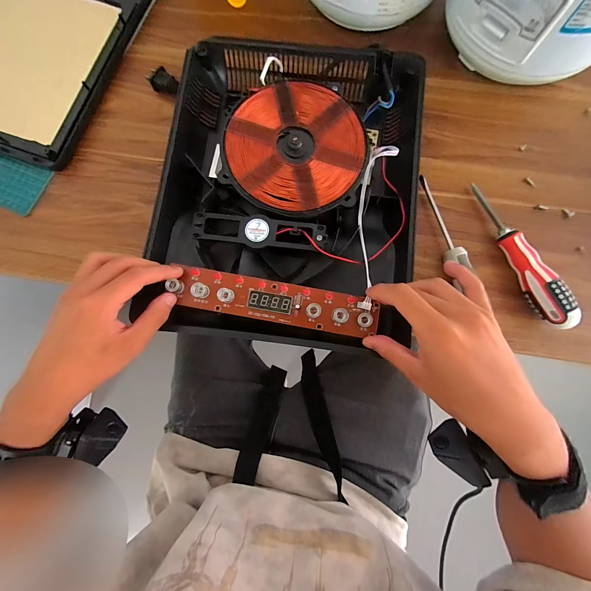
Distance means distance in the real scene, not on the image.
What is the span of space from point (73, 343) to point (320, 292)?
8.04 inches

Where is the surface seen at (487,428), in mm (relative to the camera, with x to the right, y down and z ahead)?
(133, 92, 196)

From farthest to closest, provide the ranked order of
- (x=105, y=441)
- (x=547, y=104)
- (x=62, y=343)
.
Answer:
(x=547, y=104), (x=105, y=441), (x=62, y=343)

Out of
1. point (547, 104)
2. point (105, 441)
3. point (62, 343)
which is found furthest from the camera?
point (547, 104)

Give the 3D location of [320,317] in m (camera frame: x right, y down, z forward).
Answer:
(0.024, 0.021, 0.275)

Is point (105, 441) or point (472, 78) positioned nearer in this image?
point (105, 441)

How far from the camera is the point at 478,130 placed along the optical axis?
0.367 meters

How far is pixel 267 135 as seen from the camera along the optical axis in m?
0.309

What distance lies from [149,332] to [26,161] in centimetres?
30.5

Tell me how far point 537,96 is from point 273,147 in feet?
1.182

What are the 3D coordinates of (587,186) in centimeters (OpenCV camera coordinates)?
(35.7, -13.3, 34.7)

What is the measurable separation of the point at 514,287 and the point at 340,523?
0.316 meters

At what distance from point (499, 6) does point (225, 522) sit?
0.607 meters

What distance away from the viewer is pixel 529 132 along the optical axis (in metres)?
0.361

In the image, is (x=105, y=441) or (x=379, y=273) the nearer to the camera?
(x=105, y=441)

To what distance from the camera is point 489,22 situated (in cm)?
31.5

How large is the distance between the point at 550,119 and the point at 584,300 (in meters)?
0.232

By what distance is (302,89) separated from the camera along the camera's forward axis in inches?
12.33

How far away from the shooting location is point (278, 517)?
0.983 ft

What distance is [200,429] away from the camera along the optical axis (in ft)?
1.475

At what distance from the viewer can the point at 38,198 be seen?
0.357 m

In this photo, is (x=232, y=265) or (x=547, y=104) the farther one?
(x=547, y=104)

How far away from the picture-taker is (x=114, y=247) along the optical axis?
345mm
